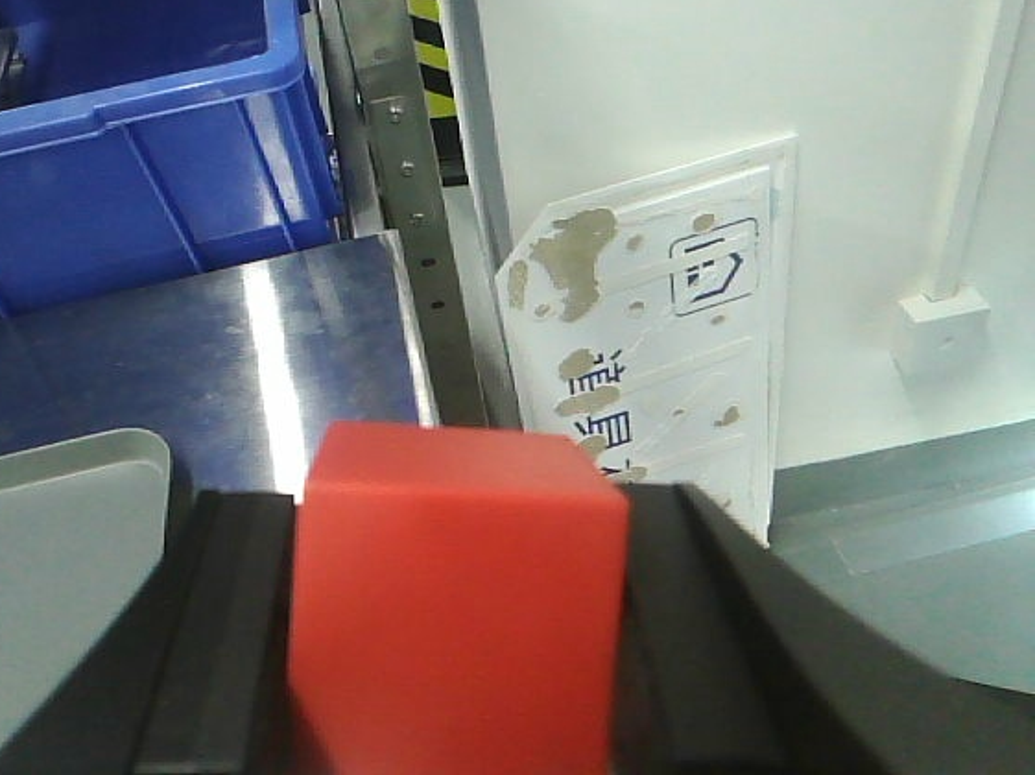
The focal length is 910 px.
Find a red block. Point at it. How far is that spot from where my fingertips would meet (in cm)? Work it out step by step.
Where the fingertips would meet: at (445, 523), depth ≈ 12.0 cm
Red block: at (458, 571), depth ≈ 8.9 cm
Ahead = object depth − fingertip depth = 8.9 − 12.0 = -3.1 cm
Right of the fingertips ≈ 0.1 cm
Down from the fingertips ≈ -0.3 cm
Straight-line distance = √(ahead² + right² + down²) = √((-3.1)² + 0.1² + (-0.3)²) = 3.1 cm
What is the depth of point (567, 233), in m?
0.881
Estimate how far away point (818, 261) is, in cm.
99.9
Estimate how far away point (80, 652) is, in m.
0.398
